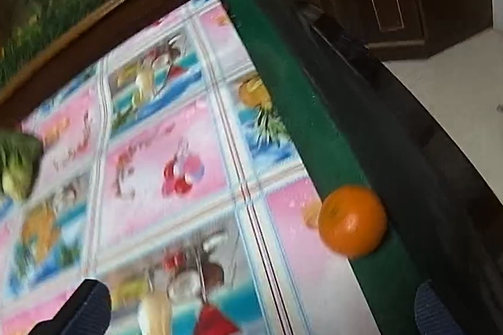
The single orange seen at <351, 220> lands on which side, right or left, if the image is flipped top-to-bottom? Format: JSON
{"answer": "right"}
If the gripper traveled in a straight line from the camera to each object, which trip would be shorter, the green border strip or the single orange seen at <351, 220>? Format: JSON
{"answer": "the single orange"}
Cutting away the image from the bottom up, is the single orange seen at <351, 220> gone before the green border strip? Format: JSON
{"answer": "yes"}
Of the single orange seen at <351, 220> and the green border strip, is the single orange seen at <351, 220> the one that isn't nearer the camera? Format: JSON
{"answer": "no"}
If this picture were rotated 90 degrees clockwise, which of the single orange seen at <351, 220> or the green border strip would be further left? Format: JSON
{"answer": "the single orange"}
